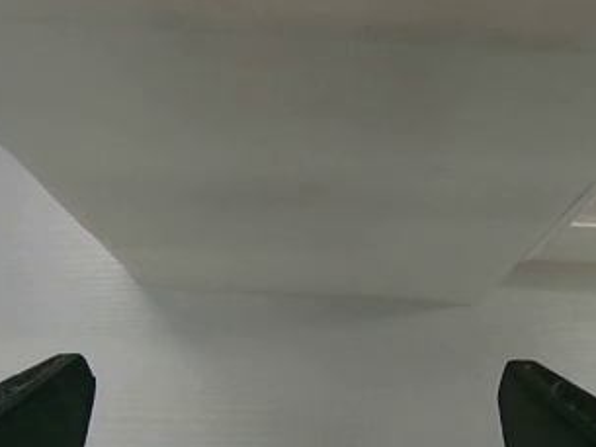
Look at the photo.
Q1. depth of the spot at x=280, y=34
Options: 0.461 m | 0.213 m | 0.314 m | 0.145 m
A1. 0.145 m

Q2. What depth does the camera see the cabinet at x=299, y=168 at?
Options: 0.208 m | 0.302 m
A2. 0.208 m

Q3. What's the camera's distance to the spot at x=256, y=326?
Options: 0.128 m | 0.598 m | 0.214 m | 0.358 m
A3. 0.358 m

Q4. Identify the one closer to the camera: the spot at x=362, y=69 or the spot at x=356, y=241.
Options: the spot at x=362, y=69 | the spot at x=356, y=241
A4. the spot at x=362, y=69

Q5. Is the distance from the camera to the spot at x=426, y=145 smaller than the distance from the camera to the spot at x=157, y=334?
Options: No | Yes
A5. Yes

